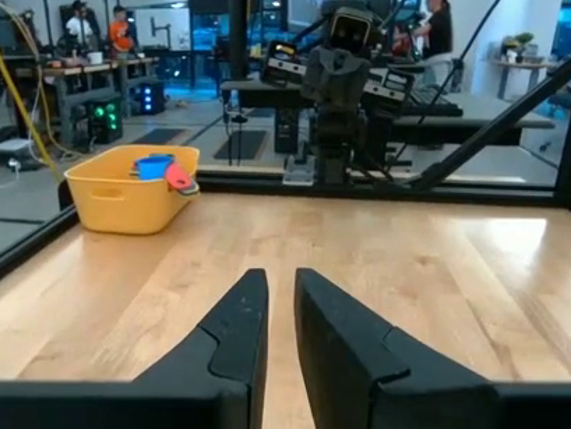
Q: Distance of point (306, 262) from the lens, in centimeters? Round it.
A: 54 centimeters
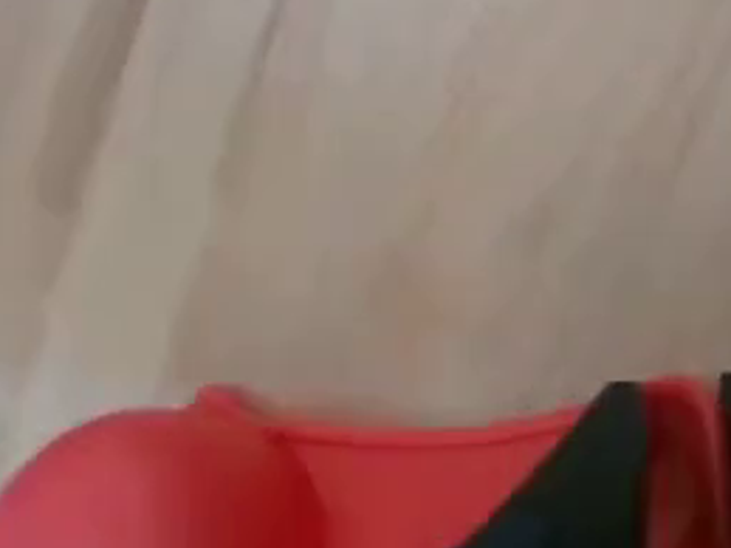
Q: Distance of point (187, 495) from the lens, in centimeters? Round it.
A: 11 centimeters
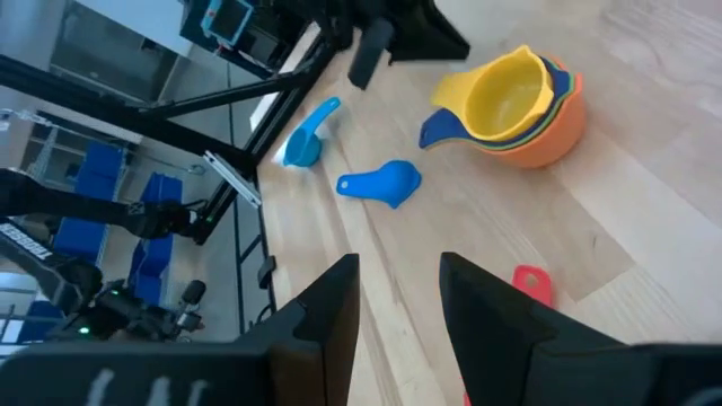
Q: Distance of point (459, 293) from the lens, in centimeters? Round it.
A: 9 centimeters
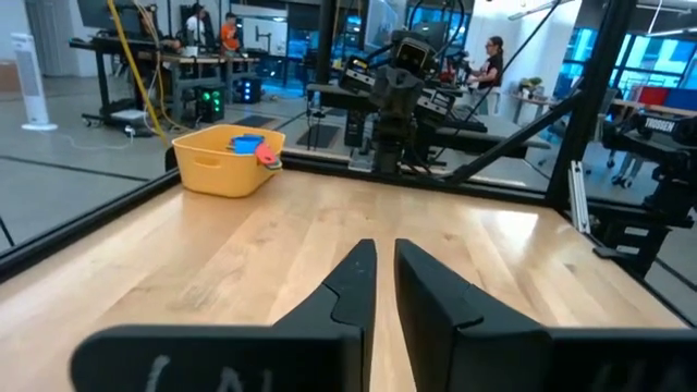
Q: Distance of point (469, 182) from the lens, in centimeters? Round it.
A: 79 centimeters
